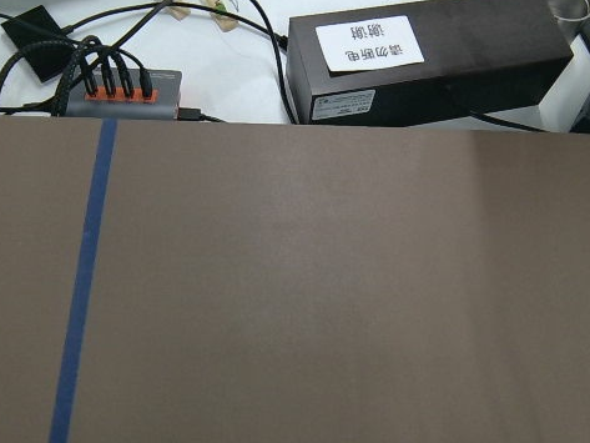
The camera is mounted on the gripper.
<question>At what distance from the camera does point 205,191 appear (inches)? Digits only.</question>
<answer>14.6</answer>
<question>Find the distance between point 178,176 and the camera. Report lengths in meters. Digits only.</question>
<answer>0.375</answer>
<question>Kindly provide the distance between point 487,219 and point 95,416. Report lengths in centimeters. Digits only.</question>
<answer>26.5</answer>
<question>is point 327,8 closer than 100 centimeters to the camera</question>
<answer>yes</answer>
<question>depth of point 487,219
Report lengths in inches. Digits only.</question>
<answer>14.8</answer>
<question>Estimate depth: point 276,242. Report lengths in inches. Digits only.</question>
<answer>14.2</answer>
